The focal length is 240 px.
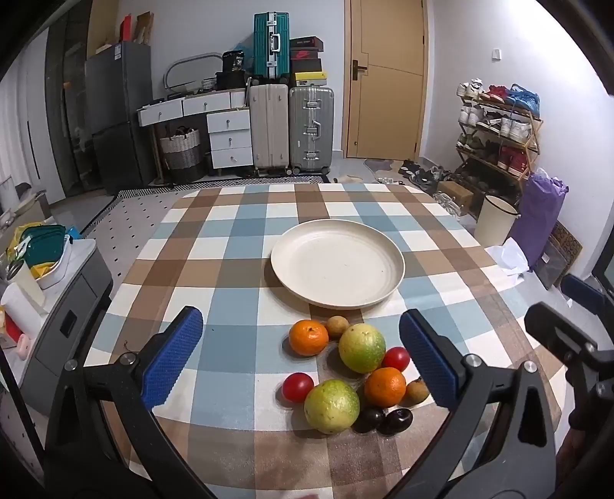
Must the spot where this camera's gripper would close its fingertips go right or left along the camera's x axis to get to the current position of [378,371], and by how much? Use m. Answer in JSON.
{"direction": "right", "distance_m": 0.073}

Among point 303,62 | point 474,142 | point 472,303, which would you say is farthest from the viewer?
point 303,62

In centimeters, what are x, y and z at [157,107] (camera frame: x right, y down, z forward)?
(-112.4, -104.1, 138.0)

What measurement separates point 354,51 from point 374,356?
2.440m

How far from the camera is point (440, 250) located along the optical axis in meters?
0.390

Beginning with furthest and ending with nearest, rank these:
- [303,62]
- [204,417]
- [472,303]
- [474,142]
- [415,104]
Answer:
[415,104] > [303,62] > [474,142] > [472,303] > [204,417]

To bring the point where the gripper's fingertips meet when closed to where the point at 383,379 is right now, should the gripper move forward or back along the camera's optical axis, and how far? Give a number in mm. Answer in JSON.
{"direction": "forward", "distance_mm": 47}

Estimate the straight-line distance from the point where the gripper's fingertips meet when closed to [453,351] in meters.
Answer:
0.085

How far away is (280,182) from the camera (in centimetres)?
174.4

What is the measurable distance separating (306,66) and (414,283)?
1.857 m

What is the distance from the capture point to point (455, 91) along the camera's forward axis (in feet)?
5.004

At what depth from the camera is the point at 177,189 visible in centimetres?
169.9

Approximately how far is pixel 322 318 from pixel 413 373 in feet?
0.429

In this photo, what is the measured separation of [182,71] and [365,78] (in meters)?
1.742

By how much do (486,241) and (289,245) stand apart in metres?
1.289

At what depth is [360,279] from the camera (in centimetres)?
32.8

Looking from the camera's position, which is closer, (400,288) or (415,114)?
(400,288)

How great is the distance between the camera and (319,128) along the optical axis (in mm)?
1669

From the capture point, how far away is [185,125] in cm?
181.3

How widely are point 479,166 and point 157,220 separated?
2.300 metres

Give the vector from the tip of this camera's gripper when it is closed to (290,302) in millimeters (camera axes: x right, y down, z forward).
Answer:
(-13, 46, 167)

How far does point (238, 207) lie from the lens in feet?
1.672

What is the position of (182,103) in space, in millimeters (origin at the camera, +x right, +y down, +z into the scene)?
(-912, -1051, 1420)

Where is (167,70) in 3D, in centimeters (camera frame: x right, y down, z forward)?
(-126.8, -160.7, 152.7)

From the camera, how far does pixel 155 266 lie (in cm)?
34.2

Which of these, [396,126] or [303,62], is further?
[396,126]
